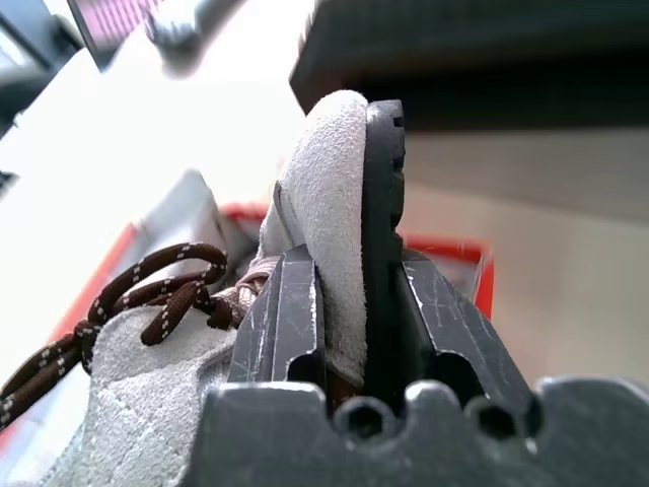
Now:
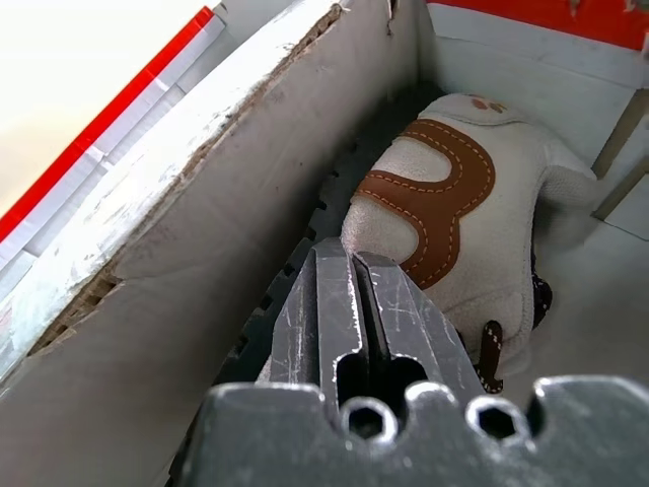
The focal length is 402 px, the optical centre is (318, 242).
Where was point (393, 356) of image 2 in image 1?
on the gripper
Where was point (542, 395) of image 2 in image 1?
on the gripper
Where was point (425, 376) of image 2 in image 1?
on the gripper
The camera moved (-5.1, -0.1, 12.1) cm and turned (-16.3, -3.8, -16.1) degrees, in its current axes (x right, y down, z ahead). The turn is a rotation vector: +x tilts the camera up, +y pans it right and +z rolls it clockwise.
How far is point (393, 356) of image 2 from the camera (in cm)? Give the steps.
In image 1: it moves with the camera, so can't triangulate
Depth by eye ≈ 6.3 cm
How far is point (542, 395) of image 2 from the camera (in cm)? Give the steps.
In image 1: it moves with the camera, so can't triangulate
Depth by eye ≈ 5.0 cm
